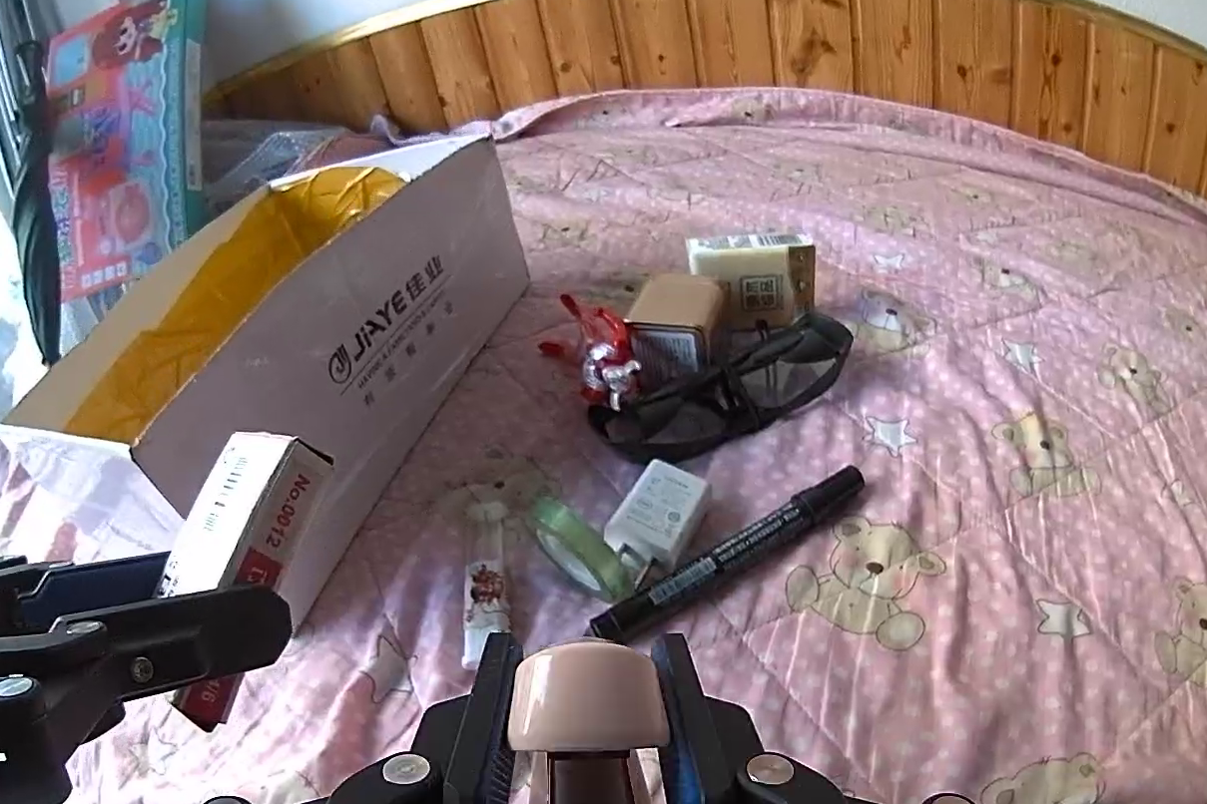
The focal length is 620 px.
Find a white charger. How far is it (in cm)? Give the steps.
Position in the image: (650, 527)
Edge pixels: (619, 505), (688, 539)
Size in the image = √((688 − 619)² + (539 − 505)²) = 77 px
Real size ≈ 3.1 cm
Distance = focal length × real size ÷ size in the image = 620 × 3.1 ÷ 77 = 25.0 cm
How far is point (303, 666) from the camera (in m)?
0.250
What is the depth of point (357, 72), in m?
0.722
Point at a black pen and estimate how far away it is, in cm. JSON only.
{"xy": [817, 504], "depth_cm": 24.7}
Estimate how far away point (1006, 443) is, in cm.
25.7
